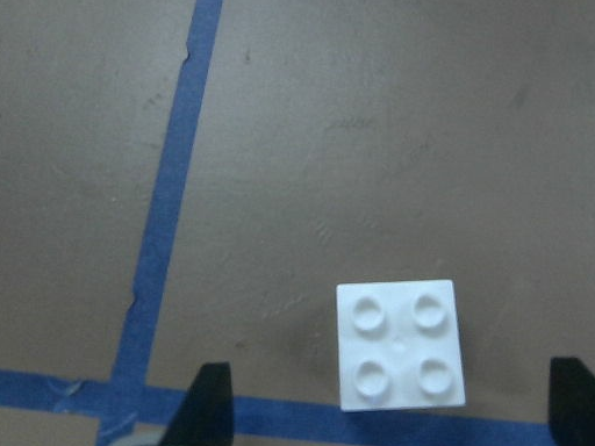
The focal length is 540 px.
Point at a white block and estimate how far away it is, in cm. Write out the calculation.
Location: (398, 326)
Edges: (397, 282), (403, 406)
Span in pixels = √((403 − 397)² + (406 − 282)²) = 124 px
Physical span ≈ 3.1 cm
Distance from the camera = focal length × physical span ÷ span in pixels = 540 × 3.1 ÷ 124 = 13.5 cm
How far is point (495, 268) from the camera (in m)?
0.17
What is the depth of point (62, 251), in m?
0.17
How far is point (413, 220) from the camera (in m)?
0.17
